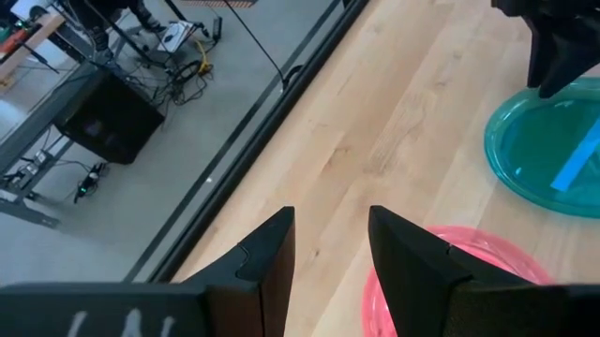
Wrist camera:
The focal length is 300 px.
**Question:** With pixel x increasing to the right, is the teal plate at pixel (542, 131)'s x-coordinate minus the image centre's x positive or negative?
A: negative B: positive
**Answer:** B

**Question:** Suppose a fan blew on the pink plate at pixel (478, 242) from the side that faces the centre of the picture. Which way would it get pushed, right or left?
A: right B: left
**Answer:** A

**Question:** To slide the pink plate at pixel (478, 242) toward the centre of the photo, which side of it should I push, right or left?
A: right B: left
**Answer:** A

